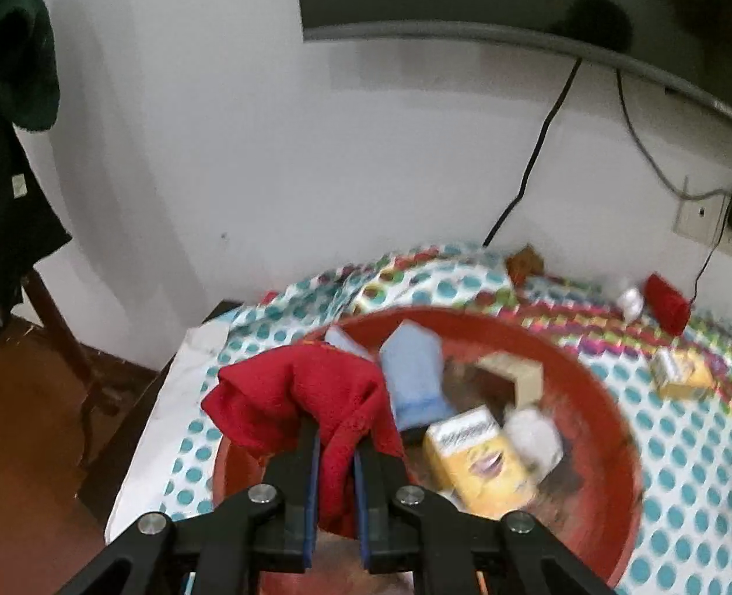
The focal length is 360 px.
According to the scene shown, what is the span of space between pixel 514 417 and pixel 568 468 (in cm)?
7.2

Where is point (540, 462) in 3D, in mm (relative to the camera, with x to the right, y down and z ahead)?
(129, 114, 216)

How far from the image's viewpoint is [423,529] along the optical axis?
5.8 cm

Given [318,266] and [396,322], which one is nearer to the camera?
[396,322]

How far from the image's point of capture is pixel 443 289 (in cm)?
40.8

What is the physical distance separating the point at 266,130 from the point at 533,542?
1.815ft

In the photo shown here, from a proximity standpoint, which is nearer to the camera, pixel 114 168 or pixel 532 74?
pixel 532 74

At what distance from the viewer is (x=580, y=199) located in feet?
1.359

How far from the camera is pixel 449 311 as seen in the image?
357 mm

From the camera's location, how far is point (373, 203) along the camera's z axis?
0.511m

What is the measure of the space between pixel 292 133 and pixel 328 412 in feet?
1.559

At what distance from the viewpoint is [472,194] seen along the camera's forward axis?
463 millimetres

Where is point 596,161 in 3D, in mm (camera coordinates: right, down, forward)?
(306, -183, 377)

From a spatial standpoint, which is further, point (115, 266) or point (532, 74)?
point (115, 266)

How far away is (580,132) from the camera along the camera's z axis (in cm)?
36.5

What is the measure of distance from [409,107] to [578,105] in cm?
22.1

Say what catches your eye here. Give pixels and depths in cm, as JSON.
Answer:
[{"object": "small brown box", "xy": [512, 377], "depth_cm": 26.1}, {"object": "red cloth", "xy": [298, 398], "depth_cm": 10.3}, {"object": "light blue cloth", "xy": [412, 374], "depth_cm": 28.0}, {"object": "white wad", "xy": [532, 436], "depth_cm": 23.4}, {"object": "round red tray", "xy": [626, 450], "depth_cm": 21.2}, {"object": "yellow box", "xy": [480, 464], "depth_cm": 22.2}]

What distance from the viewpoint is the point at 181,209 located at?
0.607 m
